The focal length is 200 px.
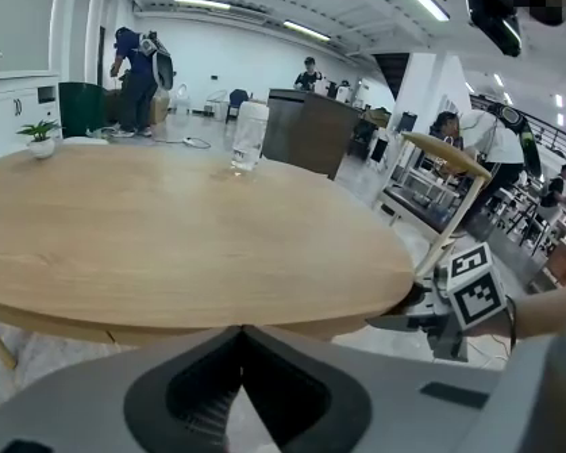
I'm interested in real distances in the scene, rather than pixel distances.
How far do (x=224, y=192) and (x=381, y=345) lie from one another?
0.820 m

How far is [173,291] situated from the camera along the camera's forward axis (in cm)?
15.7

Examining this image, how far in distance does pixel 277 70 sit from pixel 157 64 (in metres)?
3.555

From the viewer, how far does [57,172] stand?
0.763 ft

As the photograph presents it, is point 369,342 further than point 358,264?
Yes

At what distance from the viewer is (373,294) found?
0.236m

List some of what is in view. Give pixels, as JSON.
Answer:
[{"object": "small plant", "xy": [42, 134]}, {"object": "clear glass", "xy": [250, 137]}]

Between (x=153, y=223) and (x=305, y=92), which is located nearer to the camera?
(x=153, y=223)

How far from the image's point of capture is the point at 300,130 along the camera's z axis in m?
1.359

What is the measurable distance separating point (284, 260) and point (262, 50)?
556.9 centimetres

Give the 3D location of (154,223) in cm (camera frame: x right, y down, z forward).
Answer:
(-15.8, -0.3, 21.9)

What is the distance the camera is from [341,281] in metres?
0.238

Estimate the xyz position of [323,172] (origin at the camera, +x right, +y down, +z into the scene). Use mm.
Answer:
(335, -436, 1638)

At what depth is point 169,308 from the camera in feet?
0.468

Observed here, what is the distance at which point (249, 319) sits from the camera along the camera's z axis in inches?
6.35

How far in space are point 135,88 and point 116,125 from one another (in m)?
0.787

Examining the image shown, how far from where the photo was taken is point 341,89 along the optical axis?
58.74 inches

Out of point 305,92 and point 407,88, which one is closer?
point 305,92
